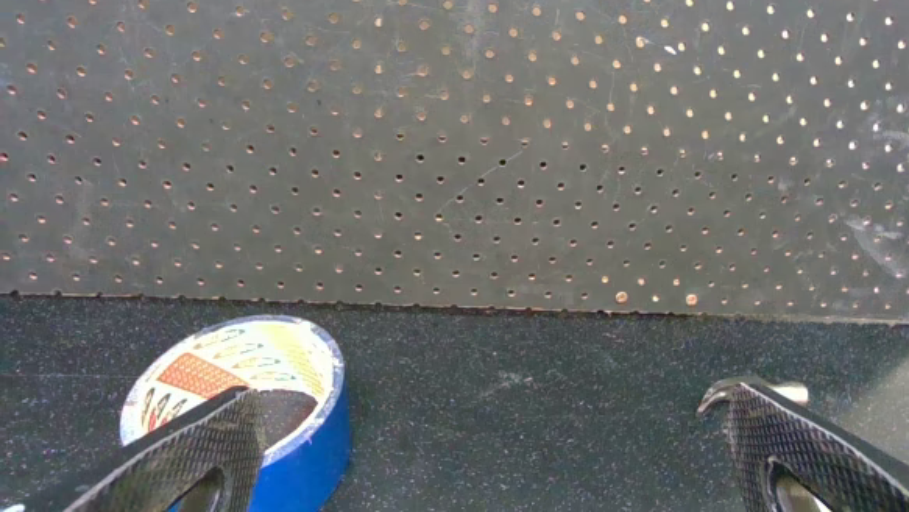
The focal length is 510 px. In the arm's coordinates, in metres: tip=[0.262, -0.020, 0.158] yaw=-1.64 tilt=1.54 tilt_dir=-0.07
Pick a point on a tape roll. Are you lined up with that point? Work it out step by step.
Tape roll: at (272, 353)
Going straight down, the gripper lands: below the image
Gap right in the image ≈ -0.110 m
Gap up in the image ≈ 0.128 m
Image right, in the arm's axes = (cos(yaw), sin(yaw)) = (cos(-1.64), sin(-1.64)) = (-0.069, -0.998)
Image up, in the arm's axes = (-sin(yaw), cos(yaw)) = (0.998, -0.069)
Move = gap right · image right + gap up · image up = -0.110 · (-0.069, -0.998) + 0.128 · (0.998, -0.069) = (0.135, 0.101) m
New position = tip + move = (0.262, -0.020) + (0.135, 0.101) = (0.397, 0.081) m
Distance to move = √(0.135² + 0.101²) = 0.169 m
Lined up (within 0.02 m)? 0.169 ≥ 0.02, so no
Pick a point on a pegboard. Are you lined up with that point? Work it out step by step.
Pegboard: at (640, 130)
Going straight down, the gripper lands: below the image
Gap right in the image ≈ 0.088 m
Gap up in the image ≈ 0.239 m
Image right, in the arm's axes = (cos(yaw), sin(yaw)) = (cos(-1.64), sin(-1.64)) = (-0.069, -0.998)
Image up, in the arm's axes = (-sin(yaw), cos(yaw)) = (0.998, -0.069)
Move = gap right · image right + gap up · image up = 0.088 · (-0.069, -0.998) + 0.239 · (0.998, -0.069) = (0.232, -0.104) m
New position = tip + move = (0.262, -0.020) + (0.232, -0.104) = (0.494, -0.124) m
Distance to move = √(0.232² + (-0.104)²) = 0.254 m
Lined up (within 0.02 m)? 0.254 ≥ 0.02, so no
